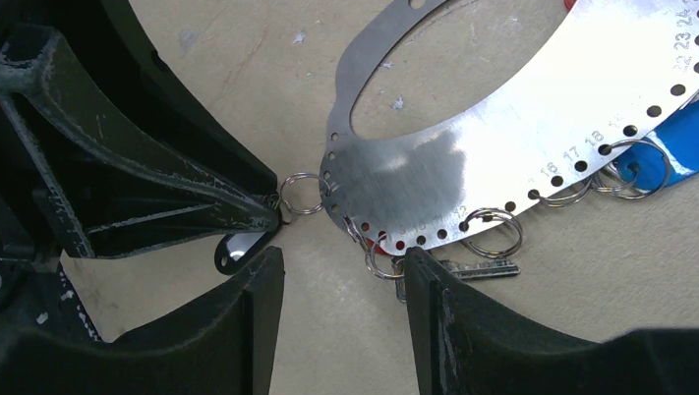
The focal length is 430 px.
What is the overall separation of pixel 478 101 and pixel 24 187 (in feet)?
0.57

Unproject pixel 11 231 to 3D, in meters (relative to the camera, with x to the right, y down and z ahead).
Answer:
(-0.118, 0.012, 0.146)

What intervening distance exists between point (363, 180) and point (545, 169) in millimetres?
78

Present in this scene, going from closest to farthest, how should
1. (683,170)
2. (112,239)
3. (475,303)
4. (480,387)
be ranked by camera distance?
(480,387), (475,303), (683,170), (112,239)

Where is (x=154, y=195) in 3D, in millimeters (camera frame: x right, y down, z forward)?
(-77, -1, 168)

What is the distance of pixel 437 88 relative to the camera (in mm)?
193

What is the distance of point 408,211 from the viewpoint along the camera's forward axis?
18.9 cm

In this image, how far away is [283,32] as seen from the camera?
0.23m

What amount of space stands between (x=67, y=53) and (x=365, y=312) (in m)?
0.15

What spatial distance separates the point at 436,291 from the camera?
0.331ft

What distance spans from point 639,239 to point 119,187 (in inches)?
7.63

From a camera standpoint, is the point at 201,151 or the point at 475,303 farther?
the point at 201,151

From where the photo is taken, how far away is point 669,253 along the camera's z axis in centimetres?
14.9

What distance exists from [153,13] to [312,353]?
0.787 ft

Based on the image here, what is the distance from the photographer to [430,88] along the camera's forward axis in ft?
0.64

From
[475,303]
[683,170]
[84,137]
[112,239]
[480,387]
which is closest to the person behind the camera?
[480,387]

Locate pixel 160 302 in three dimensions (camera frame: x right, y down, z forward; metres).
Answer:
(-0.112, 0.062, 0.251)

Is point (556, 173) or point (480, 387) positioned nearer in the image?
point (480, 387)

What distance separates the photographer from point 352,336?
196 millimetres

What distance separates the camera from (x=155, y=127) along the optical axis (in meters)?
0.17

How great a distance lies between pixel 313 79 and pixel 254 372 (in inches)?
6.29

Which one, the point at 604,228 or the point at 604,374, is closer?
the point at 604,374

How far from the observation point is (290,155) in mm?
223
